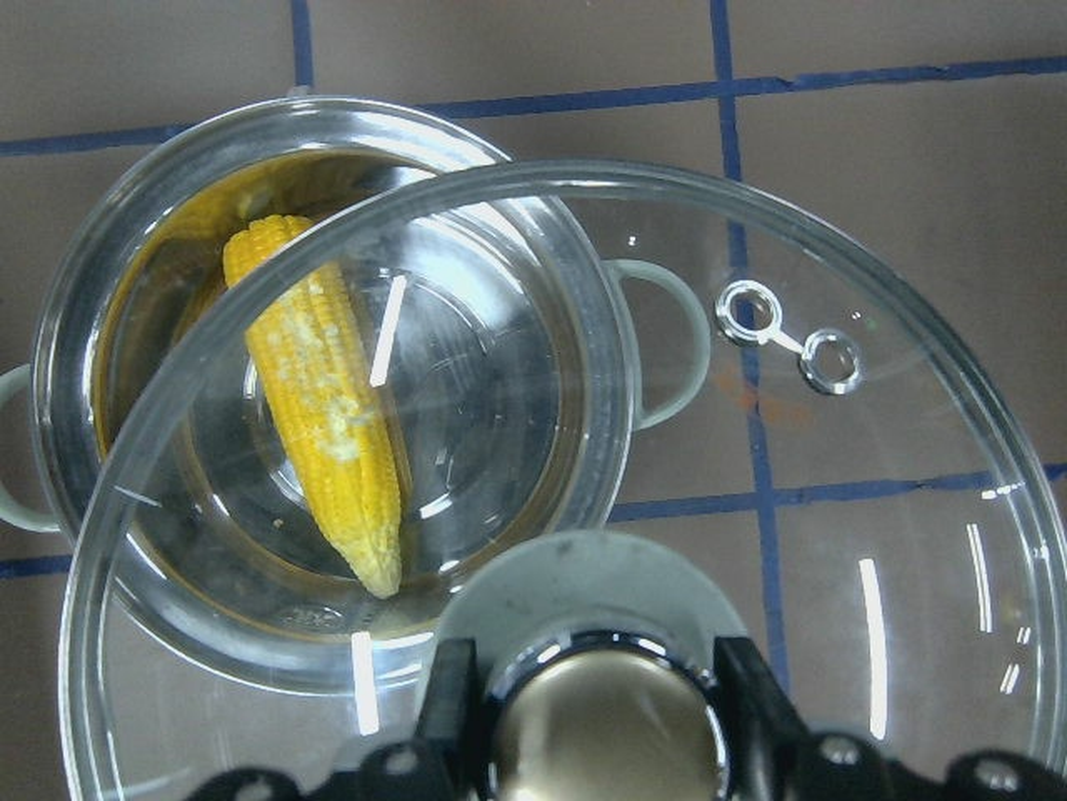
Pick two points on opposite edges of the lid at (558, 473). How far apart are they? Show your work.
Actual size ≈ 22.3 cm
Opposite edges: (99, 487), (1034, 459)
Apparent size = sqrt((1034 - 99)^2 + (487 - 459)^2) = 935 px
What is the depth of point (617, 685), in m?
0.129
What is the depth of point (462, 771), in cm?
12.3
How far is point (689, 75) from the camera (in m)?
0.446
